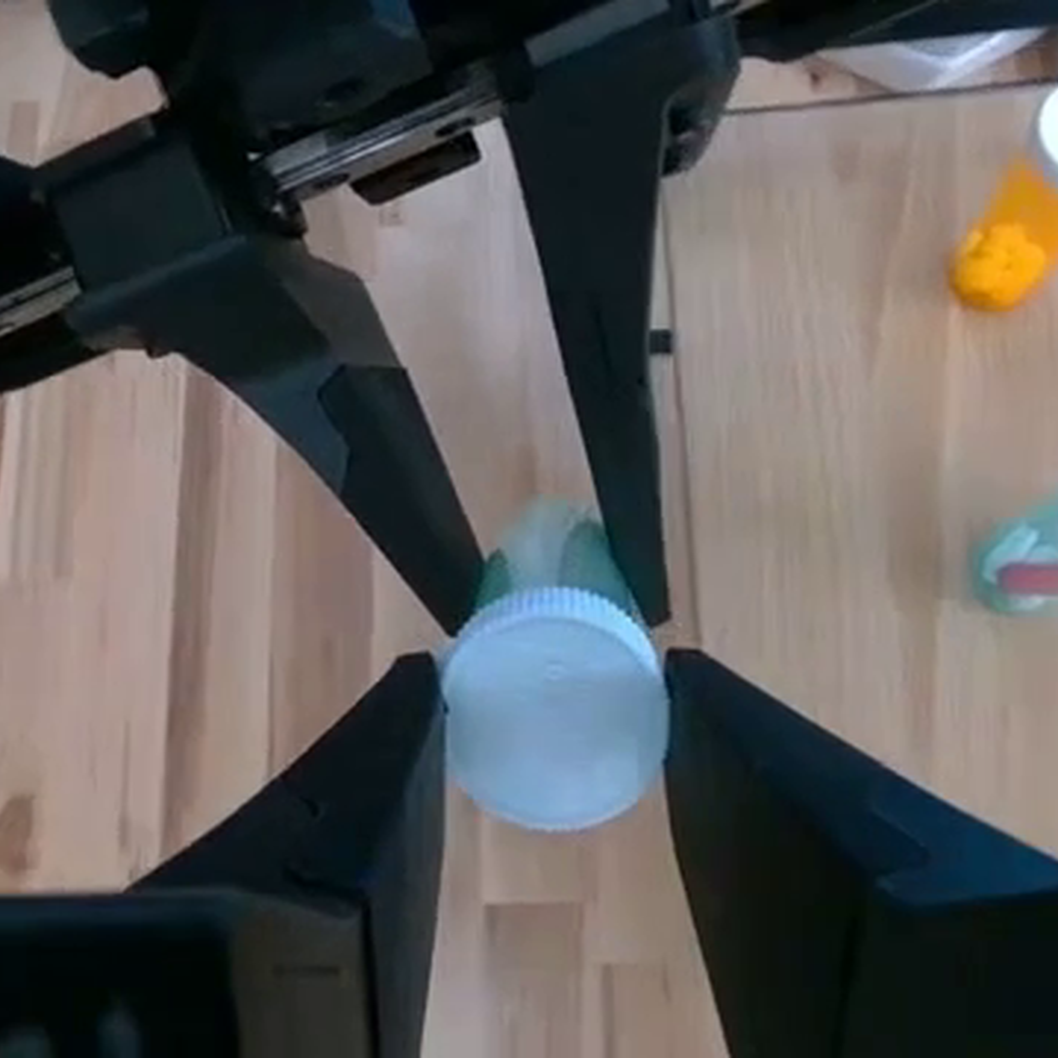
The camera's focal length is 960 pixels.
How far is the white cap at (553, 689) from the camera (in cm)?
10.6
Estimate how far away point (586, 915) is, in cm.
36.1
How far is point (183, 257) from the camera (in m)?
0.127
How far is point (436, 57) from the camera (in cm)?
13.0
